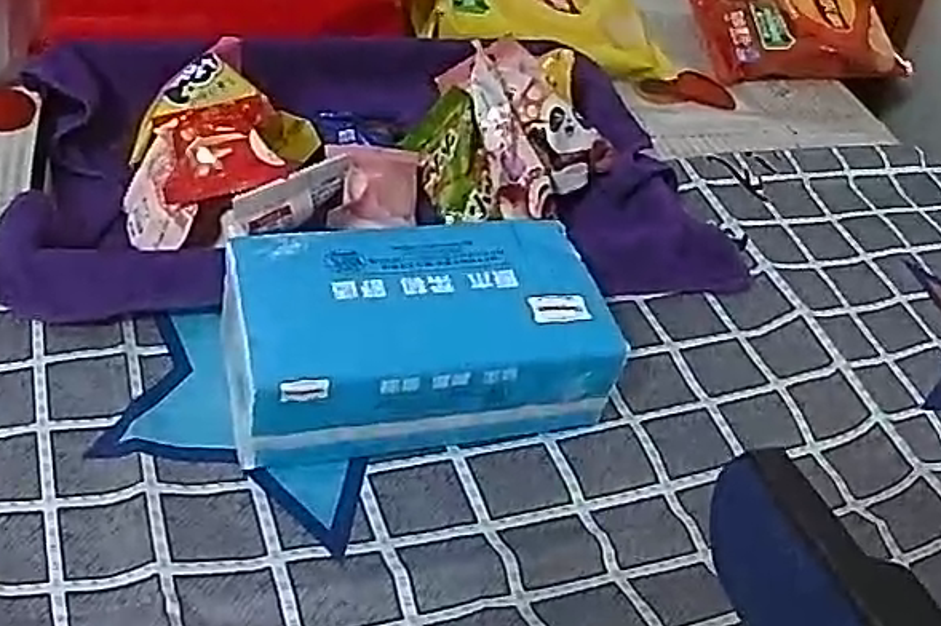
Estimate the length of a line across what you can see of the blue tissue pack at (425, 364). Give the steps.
Real span ≈ 9.5 cm
Edge pixels: (416, 227), (432, 449)
Apparent span = √((432 - 416)² + (449 - 227)²) = 223 px
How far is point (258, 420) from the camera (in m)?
0.368
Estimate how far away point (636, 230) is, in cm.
47.8
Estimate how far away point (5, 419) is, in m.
0.394
